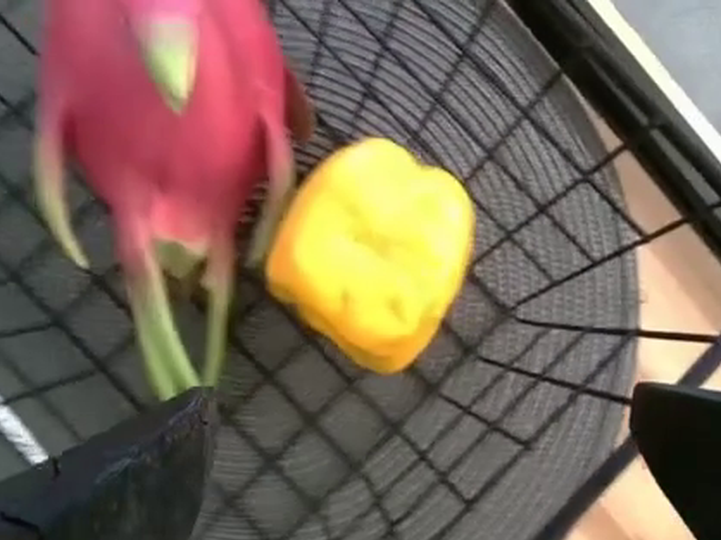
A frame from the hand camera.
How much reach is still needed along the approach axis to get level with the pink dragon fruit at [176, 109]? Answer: 3.8 in
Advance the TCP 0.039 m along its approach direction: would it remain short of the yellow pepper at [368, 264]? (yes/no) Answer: Yes
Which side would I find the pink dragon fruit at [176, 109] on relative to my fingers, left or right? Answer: Left
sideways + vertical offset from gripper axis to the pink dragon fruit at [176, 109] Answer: 3.0 in to the left, then 2.1 in up
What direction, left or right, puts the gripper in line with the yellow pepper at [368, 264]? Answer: Left
